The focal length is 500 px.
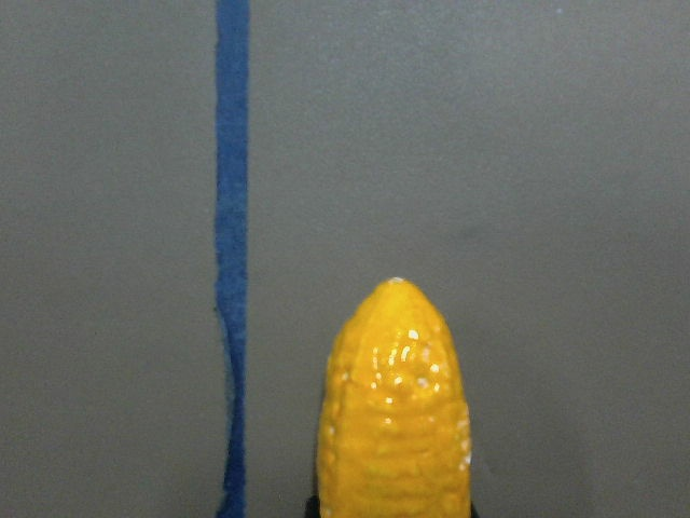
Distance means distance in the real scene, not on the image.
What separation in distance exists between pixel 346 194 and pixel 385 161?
0.01 m

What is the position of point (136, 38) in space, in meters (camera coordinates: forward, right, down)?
(0.147, -0.062, -0.065)

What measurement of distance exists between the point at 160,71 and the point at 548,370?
0.14 metres

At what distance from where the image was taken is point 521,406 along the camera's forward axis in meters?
0.15

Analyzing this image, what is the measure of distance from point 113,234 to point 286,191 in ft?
0.18

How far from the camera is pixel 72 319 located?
15.1cm

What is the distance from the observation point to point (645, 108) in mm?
144

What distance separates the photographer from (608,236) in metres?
0.15

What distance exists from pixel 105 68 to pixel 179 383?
9.6cm

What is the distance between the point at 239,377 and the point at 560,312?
97 mm

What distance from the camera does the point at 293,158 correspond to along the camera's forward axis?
147 mm

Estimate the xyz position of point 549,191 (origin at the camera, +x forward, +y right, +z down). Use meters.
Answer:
(0.145, 0.059, -0.019)

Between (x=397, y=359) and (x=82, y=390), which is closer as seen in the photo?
(x=397, y=359)

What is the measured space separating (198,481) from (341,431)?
63 millimetres

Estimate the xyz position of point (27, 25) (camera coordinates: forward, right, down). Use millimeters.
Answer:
(147, -95, -69)

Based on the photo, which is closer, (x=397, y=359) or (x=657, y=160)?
(x=397, y=359)

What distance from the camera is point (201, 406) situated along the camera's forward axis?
15.1cm

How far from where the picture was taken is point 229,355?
15.0cm

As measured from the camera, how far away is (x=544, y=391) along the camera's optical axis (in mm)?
148

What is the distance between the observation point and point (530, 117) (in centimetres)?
14.5

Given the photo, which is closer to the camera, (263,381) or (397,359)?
(397,359)
